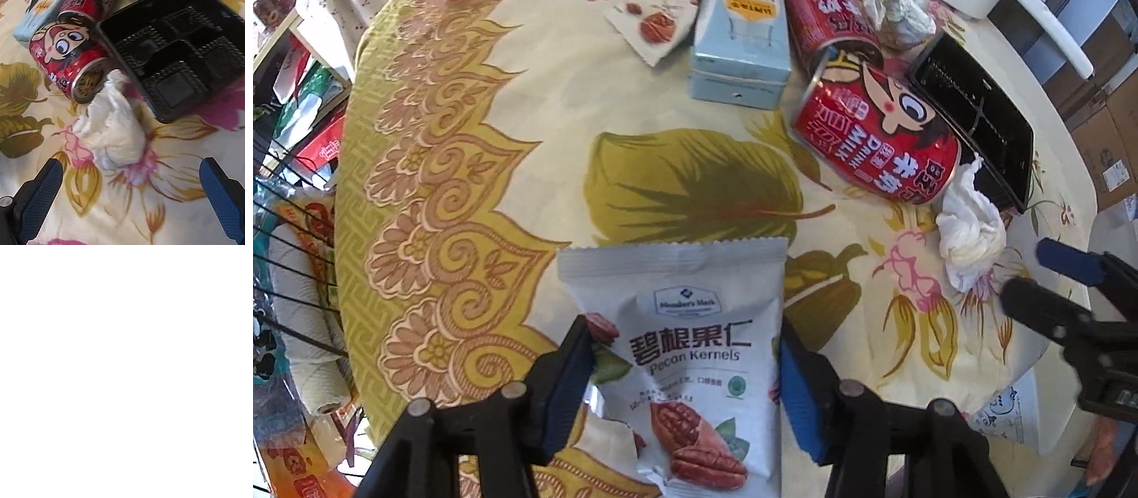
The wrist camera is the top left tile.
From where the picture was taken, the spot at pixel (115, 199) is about 0.155 meters away.
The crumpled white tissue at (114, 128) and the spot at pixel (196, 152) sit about 0.066 meters from each other.
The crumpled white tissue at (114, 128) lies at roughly 0.135 meters from the camera.
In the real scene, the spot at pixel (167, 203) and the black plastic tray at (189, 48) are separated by 0.123 meters, point to point.
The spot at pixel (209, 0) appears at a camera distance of 0.150 meters.
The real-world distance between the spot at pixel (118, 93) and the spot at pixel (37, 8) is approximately 0.165 meters.
